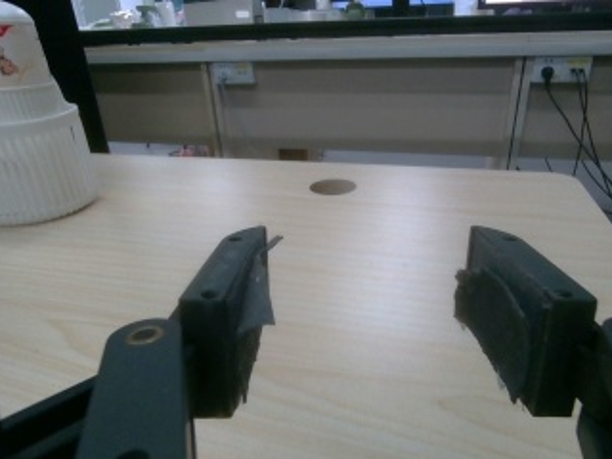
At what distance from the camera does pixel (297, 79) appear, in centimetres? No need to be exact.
166 cm
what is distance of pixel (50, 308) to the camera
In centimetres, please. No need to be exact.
28 cm
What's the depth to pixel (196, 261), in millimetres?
319 mm
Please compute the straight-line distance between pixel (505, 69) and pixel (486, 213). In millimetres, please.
1295 mm
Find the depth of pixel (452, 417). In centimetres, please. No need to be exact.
18 cm
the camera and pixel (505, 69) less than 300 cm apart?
Yes
